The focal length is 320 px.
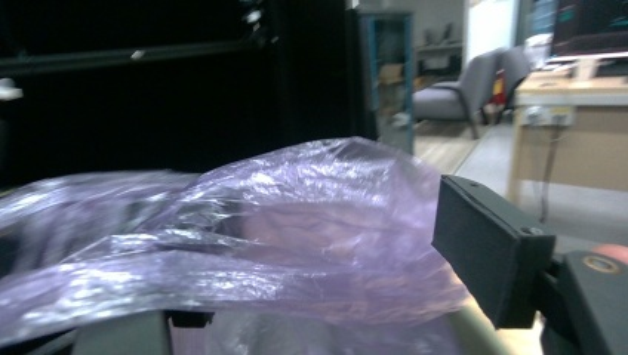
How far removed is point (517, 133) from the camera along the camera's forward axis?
1.406 m

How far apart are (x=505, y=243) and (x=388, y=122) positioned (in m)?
1.767

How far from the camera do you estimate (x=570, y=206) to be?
175.8 cm

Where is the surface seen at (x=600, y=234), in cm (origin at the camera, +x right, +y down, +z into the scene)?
(135.4, 26.4, 150.0)

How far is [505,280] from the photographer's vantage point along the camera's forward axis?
0.214 ft

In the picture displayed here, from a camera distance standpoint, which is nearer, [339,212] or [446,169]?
[339,212]

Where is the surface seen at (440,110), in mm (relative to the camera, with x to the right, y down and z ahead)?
(1290, -689, 3232)

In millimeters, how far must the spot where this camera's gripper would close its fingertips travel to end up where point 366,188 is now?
47

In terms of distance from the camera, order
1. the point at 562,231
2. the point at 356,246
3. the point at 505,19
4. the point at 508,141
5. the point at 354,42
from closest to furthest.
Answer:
the point at 356,246 → the point at 354,42 → the point at 562,231 → the point at 508,141 → the point at 505,19

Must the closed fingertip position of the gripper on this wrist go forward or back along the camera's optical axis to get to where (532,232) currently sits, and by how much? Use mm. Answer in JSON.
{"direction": "back", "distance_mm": 50}

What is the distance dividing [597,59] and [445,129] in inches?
80.55

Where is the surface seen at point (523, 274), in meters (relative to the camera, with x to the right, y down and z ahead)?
(0.042, 0.019, 0.063)

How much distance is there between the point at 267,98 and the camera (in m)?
1.419

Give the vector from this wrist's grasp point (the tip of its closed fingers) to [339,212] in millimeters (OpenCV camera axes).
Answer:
(3, 7, 29)

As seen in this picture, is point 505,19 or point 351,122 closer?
point 351,122

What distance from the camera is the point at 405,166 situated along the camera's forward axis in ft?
0.548

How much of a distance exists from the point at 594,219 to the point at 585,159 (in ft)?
1.810

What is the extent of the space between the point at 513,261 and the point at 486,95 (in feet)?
12.828

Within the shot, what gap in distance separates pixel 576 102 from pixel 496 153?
1473mm

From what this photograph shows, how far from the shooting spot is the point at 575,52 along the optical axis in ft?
4.973

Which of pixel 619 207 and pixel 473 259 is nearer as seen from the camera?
pixel 473 259

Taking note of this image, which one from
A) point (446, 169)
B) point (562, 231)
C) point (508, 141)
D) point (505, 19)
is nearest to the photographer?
point (562, 231)

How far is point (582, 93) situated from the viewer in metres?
1.216

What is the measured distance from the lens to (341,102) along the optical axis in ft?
4.681

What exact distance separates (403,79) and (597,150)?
36.94 inches

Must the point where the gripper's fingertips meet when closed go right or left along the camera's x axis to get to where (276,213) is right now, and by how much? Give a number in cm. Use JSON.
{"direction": "left", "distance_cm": 2.4}

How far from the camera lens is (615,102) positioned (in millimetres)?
1171
